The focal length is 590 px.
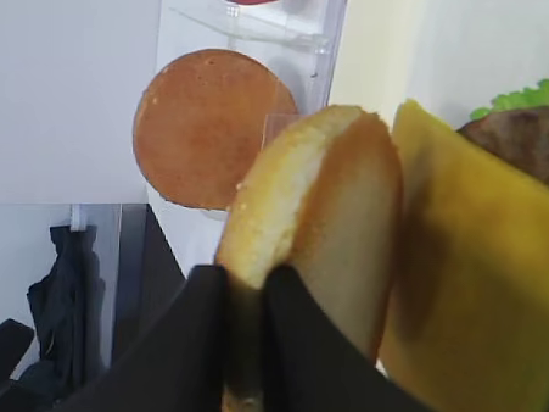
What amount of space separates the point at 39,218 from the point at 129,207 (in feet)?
2.22

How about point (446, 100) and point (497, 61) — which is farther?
point (446, 100)

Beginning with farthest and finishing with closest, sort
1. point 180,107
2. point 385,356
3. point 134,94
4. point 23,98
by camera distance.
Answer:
point 134,94
point 23,98
point 180,107
point 385,356

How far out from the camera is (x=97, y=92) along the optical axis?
0.74 m

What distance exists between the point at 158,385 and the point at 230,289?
0.04 metres

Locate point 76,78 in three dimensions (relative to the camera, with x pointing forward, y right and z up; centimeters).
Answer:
(72.2, -24.6, 15.8)

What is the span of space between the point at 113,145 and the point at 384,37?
0.57 m

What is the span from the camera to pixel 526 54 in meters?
0.20

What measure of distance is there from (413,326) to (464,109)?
0.09 meters

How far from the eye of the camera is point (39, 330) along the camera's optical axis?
1.42 m

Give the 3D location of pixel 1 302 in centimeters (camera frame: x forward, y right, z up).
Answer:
(145.4, -66.8, -23.6)

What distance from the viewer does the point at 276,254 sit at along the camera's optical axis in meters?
0.12

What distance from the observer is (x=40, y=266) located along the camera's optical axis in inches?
57.47

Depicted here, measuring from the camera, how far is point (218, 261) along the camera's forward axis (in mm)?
124

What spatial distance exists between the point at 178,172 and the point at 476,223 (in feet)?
0.68

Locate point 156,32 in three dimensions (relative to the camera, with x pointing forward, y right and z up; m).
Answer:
(0.741, -0.150, 0.221)

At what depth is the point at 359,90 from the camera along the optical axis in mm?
271

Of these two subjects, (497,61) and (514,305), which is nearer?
(514,305)

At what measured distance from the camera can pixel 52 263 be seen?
4.823 feet

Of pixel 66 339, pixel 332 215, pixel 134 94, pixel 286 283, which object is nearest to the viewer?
pixel 286 283

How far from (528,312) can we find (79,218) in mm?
1308

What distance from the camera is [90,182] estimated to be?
0.78 metres
